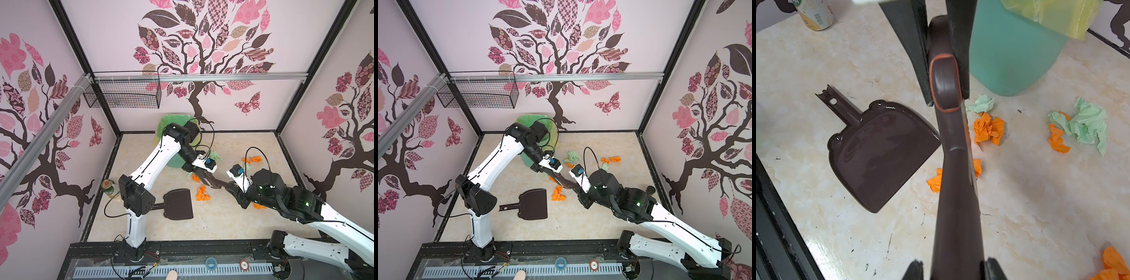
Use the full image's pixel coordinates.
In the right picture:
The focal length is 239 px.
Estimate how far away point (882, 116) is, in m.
0.443
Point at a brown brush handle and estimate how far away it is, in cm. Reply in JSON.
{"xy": [955, 192], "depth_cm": 11.3}
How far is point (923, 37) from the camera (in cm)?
13.7
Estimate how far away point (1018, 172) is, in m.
0.409
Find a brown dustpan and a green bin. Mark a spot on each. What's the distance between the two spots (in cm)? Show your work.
Brown dustpan: at (876, 154), depth: about 41.2 cm
Green bin: at (1013, 44), depth: about 37.0 cm
Gap across the image: about 27.9 cm
Depth gap = 41.2 - 37.0 = 4.2 cm
Total distance = sqrt(gap across the image^2 + depth gap^2) = sqrt(27.9^2 + 4.2^2) = 28.2 cm
